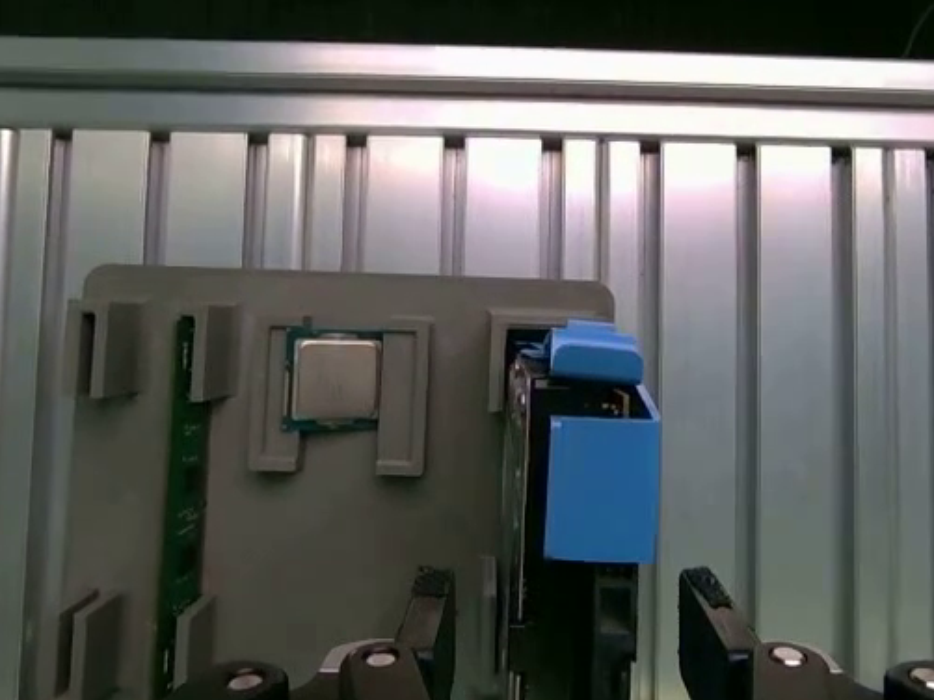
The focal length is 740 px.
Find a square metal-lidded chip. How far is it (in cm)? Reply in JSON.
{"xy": [333, 378], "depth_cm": 27.4}
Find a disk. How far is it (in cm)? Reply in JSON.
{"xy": [596, 494], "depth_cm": 13.5}
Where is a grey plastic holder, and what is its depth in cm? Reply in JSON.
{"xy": [432, 537], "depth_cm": 28.1}
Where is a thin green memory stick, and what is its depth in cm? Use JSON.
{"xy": [173, 509], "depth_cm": 25.7}
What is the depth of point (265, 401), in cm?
27.2
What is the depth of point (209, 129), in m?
0.295
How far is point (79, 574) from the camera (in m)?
0.275
